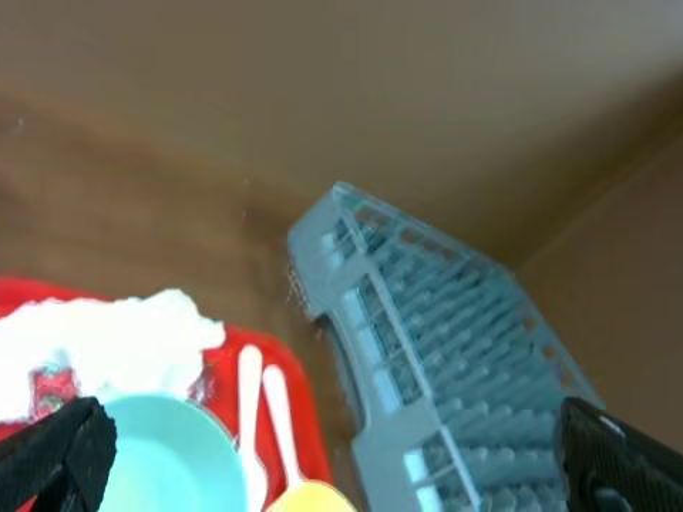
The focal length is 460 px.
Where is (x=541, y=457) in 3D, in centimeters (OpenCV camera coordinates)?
(24.6, 24.8, 56.9)

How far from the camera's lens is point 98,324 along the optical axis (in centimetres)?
31.7

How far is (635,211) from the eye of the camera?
0.872 metres

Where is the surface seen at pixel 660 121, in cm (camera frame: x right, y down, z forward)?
(60.7, -25.6, 88.0)

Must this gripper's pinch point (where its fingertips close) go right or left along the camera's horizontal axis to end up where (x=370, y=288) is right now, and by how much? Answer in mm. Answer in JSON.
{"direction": "right", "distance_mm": 35}

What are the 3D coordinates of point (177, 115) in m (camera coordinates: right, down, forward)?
(-0.210, -0.179, 0.584)

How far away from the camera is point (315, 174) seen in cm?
72.4

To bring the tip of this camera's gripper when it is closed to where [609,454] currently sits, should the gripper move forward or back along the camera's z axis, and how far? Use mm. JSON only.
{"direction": "back", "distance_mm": 19}

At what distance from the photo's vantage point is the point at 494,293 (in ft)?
2.809

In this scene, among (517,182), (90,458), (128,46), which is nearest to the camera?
(90,458)

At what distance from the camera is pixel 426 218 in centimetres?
88.4

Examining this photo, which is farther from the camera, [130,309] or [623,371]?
[623,371]

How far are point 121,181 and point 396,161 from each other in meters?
0.424

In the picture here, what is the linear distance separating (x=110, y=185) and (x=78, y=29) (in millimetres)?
167

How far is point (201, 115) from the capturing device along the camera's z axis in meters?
0.595

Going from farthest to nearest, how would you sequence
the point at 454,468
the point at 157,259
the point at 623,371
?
the point at 623,371
the point at 157,259
the point at 454,468

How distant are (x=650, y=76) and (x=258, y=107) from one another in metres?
0.683

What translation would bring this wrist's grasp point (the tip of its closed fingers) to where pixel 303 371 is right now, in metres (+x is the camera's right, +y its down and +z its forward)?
(-0.036, 0.085, 0.379)

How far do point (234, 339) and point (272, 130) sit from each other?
1.062 ft

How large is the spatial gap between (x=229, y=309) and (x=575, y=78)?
0.663 m

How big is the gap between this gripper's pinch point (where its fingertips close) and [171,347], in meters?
0.267

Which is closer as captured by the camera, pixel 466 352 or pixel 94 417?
pixel 94 417

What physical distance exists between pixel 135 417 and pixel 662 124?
1.005 m

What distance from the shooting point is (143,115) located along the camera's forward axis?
0.568 meters

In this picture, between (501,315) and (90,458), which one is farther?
(501,315)

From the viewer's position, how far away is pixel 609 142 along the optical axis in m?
0.898

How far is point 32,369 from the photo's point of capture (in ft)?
0.962
